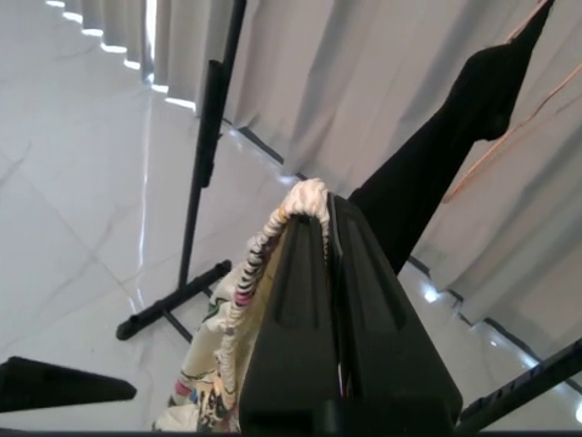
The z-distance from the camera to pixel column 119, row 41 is 2092 millimeters.
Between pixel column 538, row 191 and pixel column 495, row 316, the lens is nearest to pixel column 538, row 191.
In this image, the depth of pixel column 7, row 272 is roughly 1094 millimeters.
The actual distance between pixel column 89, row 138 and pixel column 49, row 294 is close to 736 millimeters.
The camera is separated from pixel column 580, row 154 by 1035 millimeters.
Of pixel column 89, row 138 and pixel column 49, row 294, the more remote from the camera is pixel column 89, row 138.
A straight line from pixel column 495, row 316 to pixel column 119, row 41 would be 2211 millimeters long.
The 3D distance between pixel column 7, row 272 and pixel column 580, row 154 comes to 1597 millimeters.
